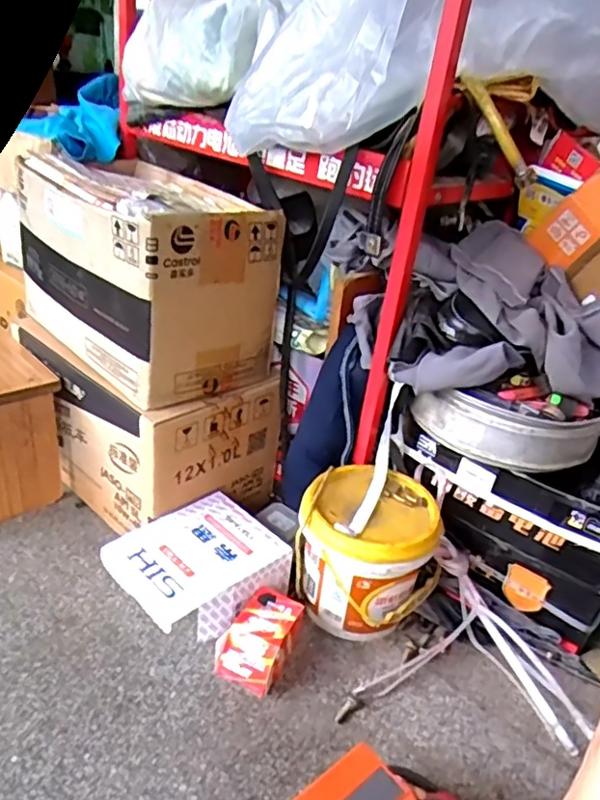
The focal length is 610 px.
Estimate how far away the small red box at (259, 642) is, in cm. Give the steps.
Edge pixels: (283, 593), (235, 684)
Actual size ≈ 12.5 cm
Apparent size = √((283 − 235)² + (684 − 593)²) = 103 px
Depth = focal length × actual size / apparent size = 610 × 12.5 / 103 = 74.0 cm
